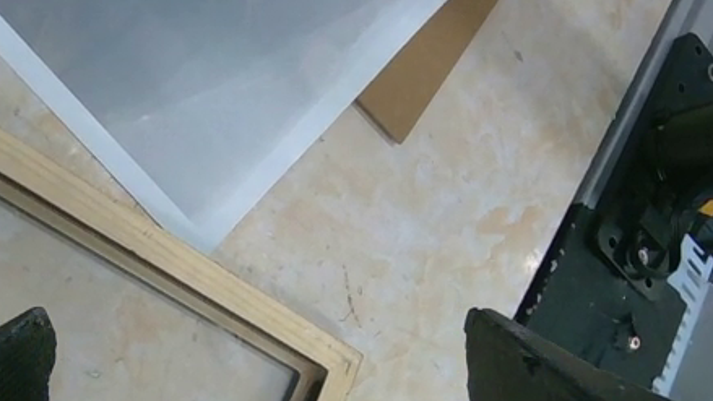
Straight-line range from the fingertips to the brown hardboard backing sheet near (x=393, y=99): 25.5 cm.
